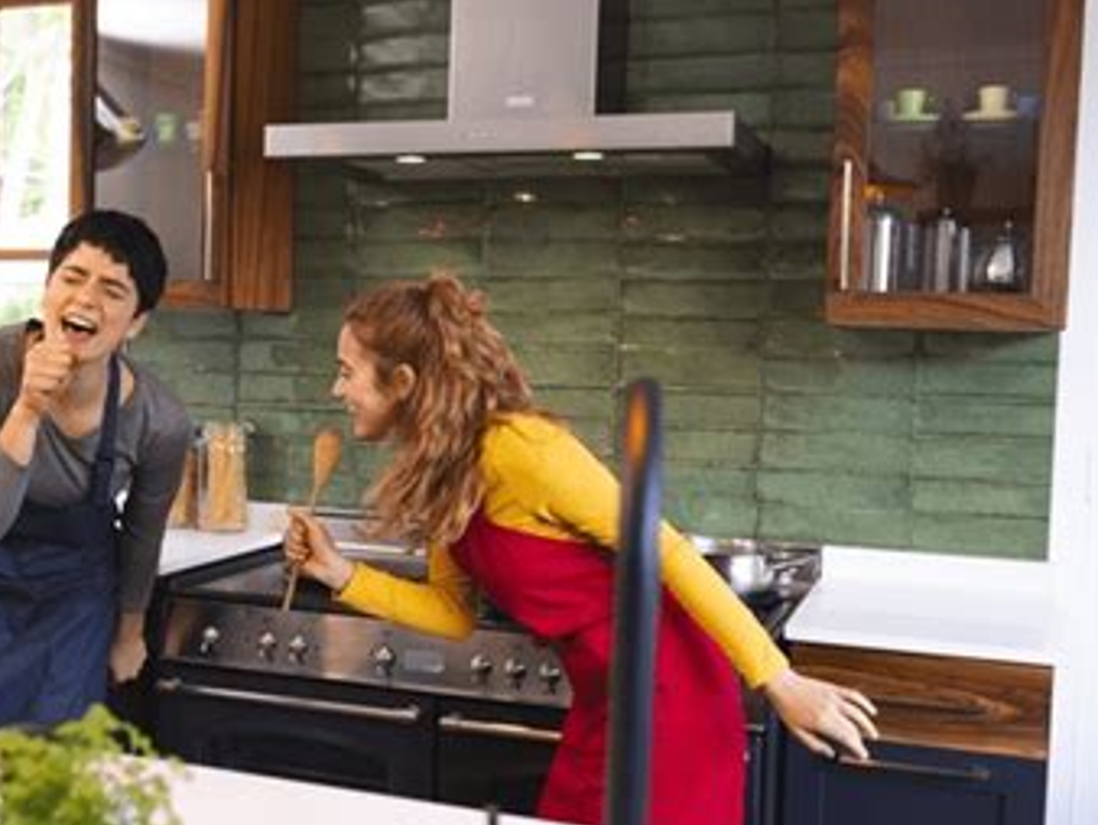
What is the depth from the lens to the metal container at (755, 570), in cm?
310.0
